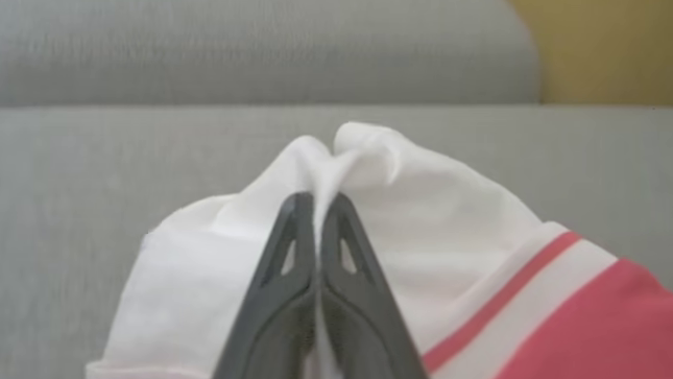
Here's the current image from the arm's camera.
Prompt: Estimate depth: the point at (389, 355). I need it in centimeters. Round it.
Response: approximately 7 cm

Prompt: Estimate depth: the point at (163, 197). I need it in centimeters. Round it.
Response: approximately 22 cm

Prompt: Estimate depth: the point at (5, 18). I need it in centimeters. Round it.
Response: approximately 37 cm

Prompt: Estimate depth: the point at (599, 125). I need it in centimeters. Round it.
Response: approximately 36 cm

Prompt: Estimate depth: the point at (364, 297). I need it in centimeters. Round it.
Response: approximately 8 cm

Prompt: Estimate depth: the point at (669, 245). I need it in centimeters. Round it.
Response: approximately 27 cm

